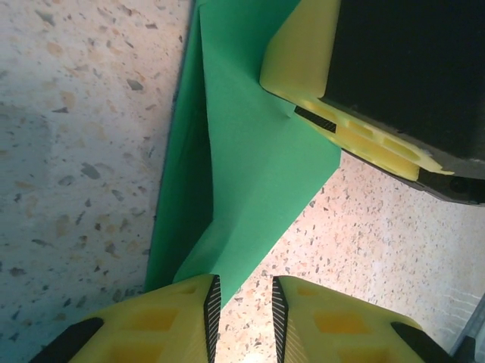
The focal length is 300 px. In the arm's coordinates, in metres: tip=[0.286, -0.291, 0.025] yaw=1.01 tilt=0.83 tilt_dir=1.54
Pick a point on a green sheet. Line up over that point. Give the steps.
Green sheet: pixel (246, 164)
Where the gripper would land: (217, 274)
Offset right in the image ≈ 0.012 m
Offset up in the image ≈ 0.039 m
Image right, in the arm's axes = (cos(yaw), sin(yaw)) = (cos(1.01), sin(1.01)) = (0.532, 0.847)
Image up, in the arm's axes = (-sin(yaw), cos(yaw)) = (-0.847, 0.532)
Move = offset right × image right + offset up × image up = 0.012 × (0.532, 0.847) + 0.039 × (-0.847, 0.532) = (-0.027, 0.031) m
Target = tip + move = (0.286, -0.291) + (-0.027, 0.031) = (0.259, -0.260) m
Distance to move = √((-0.027)² + 0.031²) = 0.041 m
Lined up already (within 0.02 m)? 0.041 ≥ 0.02, so no
